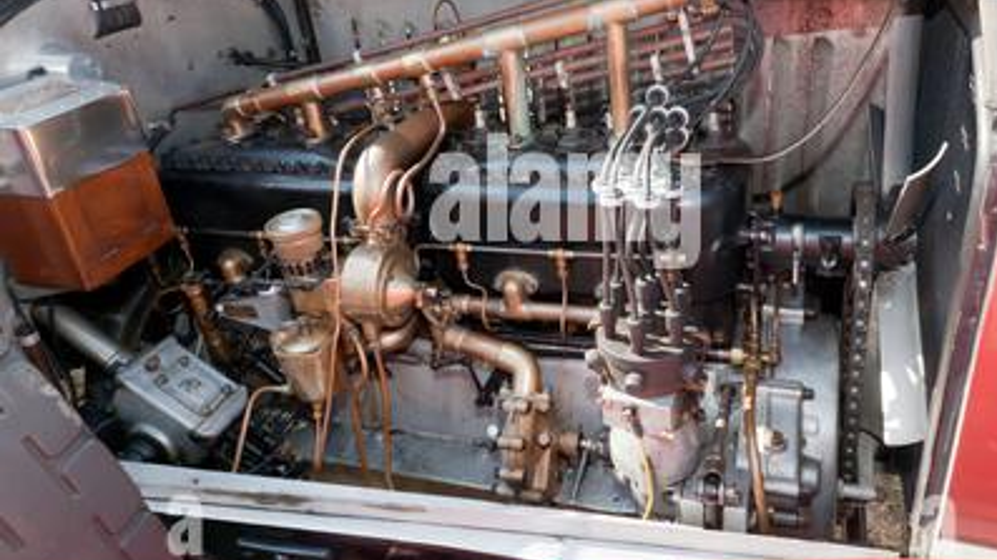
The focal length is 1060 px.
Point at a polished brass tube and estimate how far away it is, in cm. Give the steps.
Pixel: (619, 76)
Edge pixels: (616, 23), (621, 134)
Size in pixels = sqrt((621 - 616)^2 + (134 - 23)^2) = 111 px
Actual size ≈ 15.0 cm
Distance = focal length * actual size / size in pixels = 1060 * 15.0 / 111 = 143.2 cm
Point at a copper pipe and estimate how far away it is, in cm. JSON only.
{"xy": [455, 51], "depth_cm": 148.8}
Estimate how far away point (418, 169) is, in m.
1.480
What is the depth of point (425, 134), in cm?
153.8
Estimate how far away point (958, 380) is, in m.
1.090
